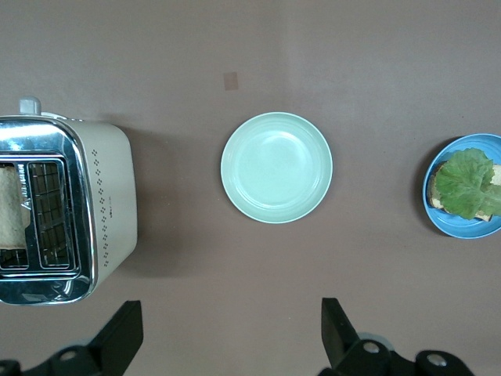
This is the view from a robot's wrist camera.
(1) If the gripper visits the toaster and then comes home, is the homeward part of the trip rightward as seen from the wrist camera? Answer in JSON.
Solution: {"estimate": "yes"}
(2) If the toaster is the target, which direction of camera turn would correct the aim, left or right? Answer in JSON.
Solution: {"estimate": "left"}
